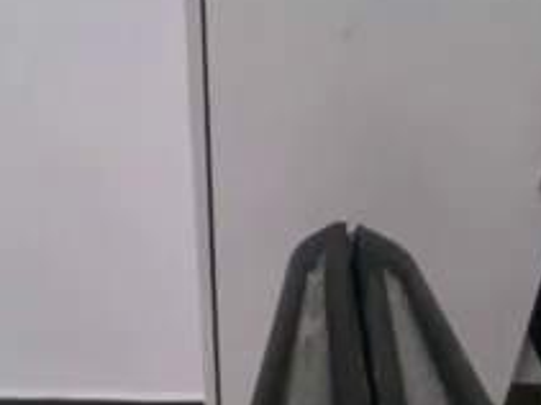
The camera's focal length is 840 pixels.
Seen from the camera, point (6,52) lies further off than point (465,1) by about 12.6 inches.
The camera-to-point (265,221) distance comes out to 22.3 inches.
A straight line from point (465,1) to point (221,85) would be 5.8 inches long.
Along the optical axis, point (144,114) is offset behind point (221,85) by 13.1 inches.
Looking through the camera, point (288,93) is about 20.2 inches away.
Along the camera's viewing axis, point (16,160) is 34.3 inches out.
